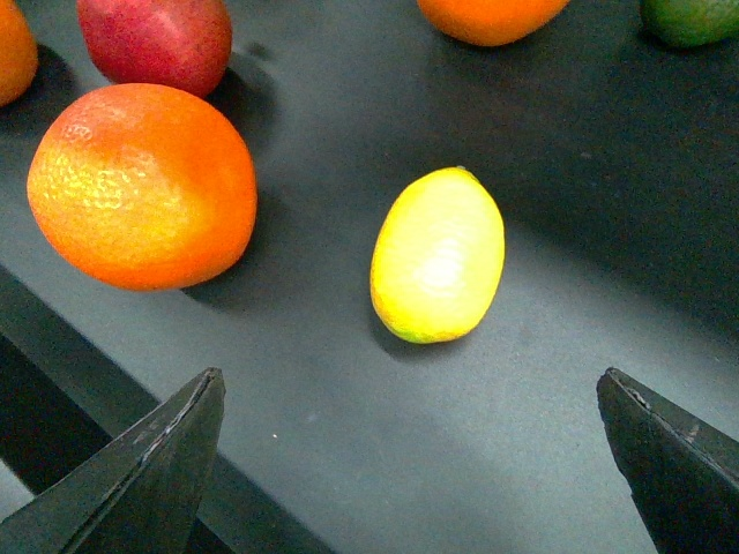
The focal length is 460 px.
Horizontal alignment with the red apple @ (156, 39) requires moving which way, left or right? left
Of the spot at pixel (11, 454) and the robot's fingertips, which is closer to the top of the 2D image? the robot's fingertips
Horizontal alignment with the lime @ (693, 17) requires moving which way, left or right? right
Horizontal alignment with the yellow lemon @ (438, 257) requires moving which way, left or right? right
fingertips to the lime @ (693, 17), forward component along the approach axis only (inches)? 7.6 in
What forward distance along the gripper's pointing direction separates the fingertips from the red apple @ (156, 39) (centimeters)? 18.8 cm
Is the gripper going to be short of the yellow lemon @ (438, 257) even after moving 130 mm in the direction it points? no
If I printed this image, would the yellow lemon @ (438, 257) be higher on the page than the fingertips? yes
